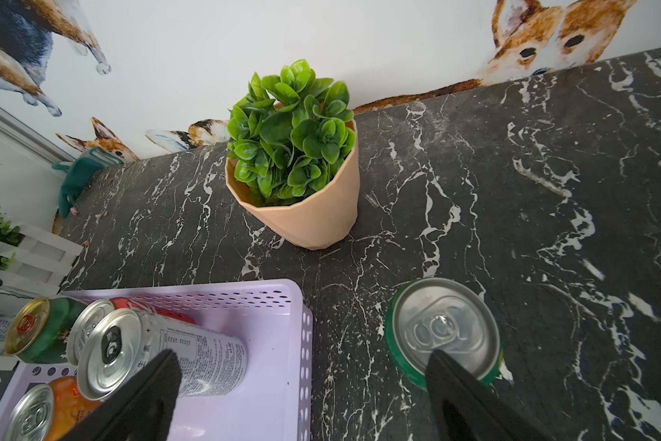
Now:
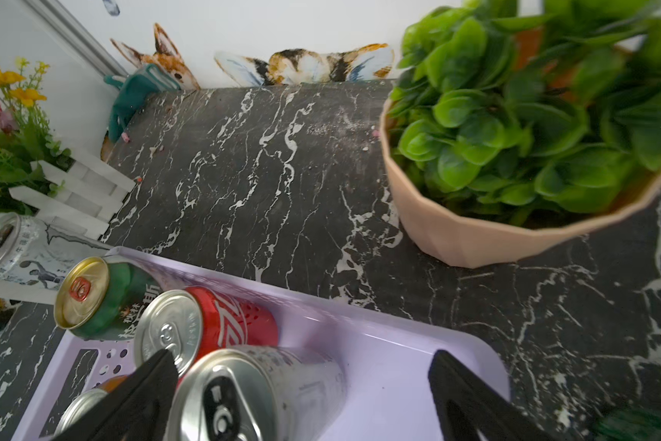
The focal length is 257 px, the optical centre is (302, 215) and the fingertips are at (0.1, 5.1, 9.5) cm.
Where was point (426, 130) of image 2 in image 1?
[244, 163]
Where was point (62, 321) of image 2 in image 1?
[11, 350]
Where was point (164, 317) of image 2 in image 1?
[90, 321]
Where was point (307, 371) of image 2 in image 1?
[186, 327]
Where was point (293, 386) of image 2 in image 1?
[161, 326]
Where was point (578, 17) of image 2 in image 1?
[296, 90]
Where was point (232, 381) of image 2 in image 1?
[119, 327]
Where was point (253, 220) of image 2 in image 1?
[180, 254]
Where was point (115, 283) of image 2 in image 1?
[55, 313]
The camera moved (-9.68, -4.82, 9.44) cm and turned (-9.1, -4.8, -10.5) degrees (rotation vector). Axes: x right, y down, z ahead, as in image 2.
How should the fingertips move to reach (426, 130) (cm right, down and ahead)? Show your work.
In image 1: (244, 163)
Lens distortion: small
Without the rotation = (244, 163) rotated by (9.1, 4.8, 10.5) degrees = (278, 112)
Parallax in x = 278 - 426 = -148 px
Pixels from centre = 278 - 302 = -24 px
Depth = (focal length × move right - pixels from centre × move ahead) / parallax = (257 × (-9.68) - (-24) × 9.44) / (-148) = (-2487.76 - (-226.56)) / (-148) = -2261.2 / (-148) = 15.3 cm
Right of the camera ≈ 7.4 cm
Down from the camera ≈ -4.7 cm
From the fingertips = (right, down, depth) - fingertips = (7.4, -4.7, 15.3) - (0.1, 5.1, 9.5) = (7.3, -9.8, 5.8) cm
If I closed now, would that point be between the fingertips? no
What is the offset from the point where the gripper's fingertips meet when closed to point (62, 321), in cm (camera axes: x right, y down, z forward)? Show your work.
In image 1: (11, 350)
Lens distortion: small
Without the rotation = (11, 350) rotated by (9.1, 4.8, 10.5) degrees = (55, 248)
Parallax in y = 248 - 321 = -73 px
Pixels from centre = 248 - 215 = 33 px
Depth = (focal length × move down - pixels from centre × move ahead) / parallax = (257 × (-4.82) - 33 × 9.44) / (-73) = (-1238.74 - 311.52) / (-73) = -1550.26 / (-73) = 21.2 cm
Right of the camera ≈ -19.8 cm
Down from the camera ≈ 8.1 cm
From the fingertips = (right, down, depth) - fingertips = (-19.8, 8.1, 21.2) - (0.1, 5.1, 9.5) = (-19.9, 3.0, 11.7) cm
If I closed now, would that point be between the fingertips? no
